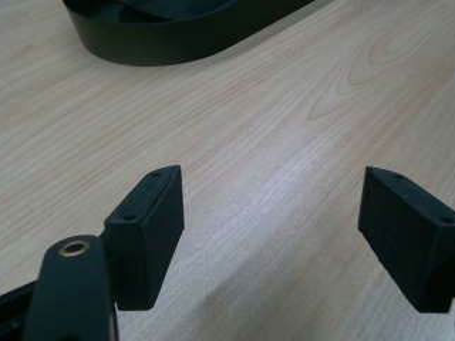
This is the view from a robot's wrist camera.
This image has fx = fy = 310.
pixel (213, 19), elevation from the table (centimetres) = 2.5
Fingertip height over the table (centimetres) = 3.0
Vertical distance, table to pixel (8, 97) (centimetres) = 0.0
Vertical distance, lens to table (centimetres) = 12.3
